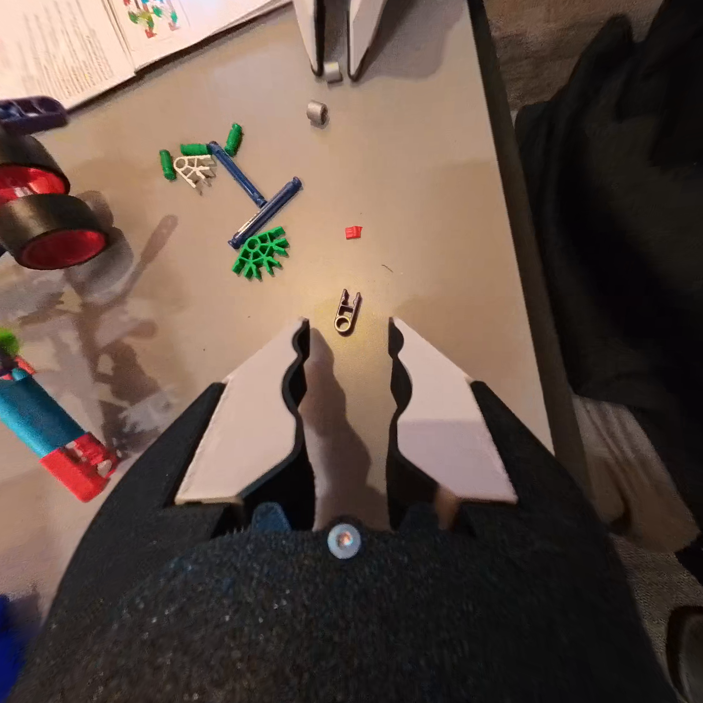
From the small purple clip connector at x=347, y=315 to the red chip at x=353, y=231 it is 48 mm.
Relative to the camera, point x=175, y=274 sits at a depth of 177 mm.
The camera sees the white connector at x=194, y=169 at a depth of 178 mm.
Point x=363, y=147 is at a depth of 175 mm.
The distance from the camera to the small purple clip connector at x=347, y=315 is 163 mm.
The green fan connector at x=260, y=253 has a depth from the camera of 167 mm.
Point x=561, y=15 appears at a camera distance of 1025 mm.
